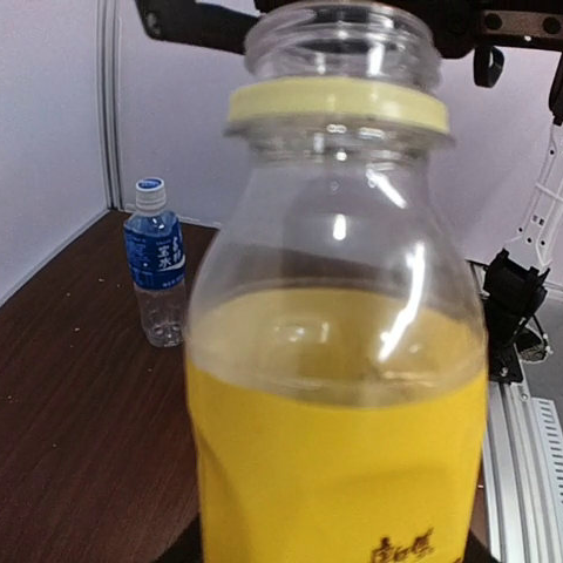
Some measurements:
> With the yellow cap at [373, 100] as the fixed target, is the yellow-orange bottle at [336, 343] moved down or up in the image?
Up
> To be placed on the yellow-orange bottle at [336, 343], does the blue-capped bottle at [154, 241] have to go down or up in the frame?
Down
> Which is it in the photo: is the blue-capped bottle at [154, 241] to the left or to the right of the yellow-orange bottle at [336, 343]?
Left
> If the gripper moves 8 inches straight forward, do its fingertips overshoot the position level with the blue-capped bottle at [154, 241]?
Nope
